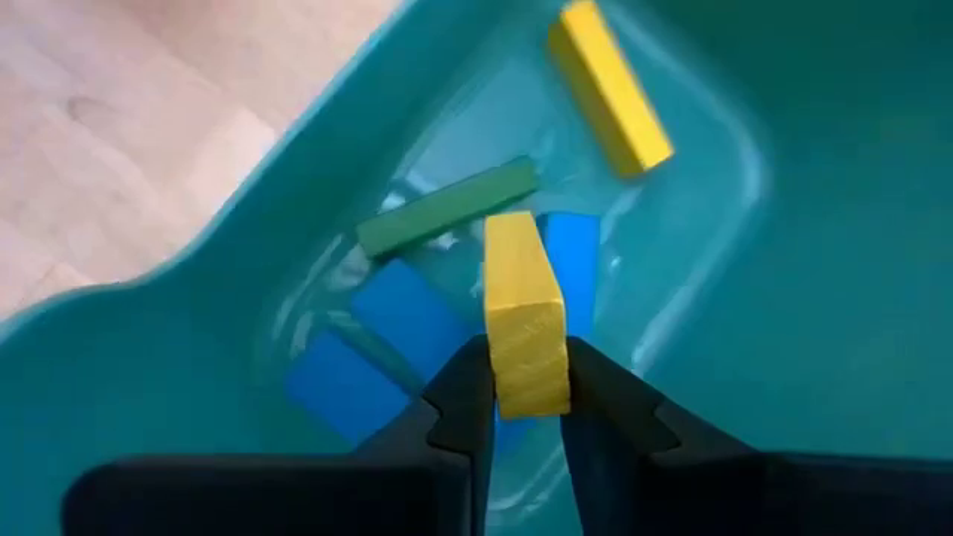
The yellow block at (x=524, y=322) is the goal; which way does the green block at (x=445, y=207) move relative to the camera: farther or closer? closer
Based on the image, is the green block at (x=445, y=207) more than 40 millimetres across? No.
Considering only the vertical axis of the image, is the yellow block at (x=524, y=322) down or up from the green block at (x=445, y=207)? down
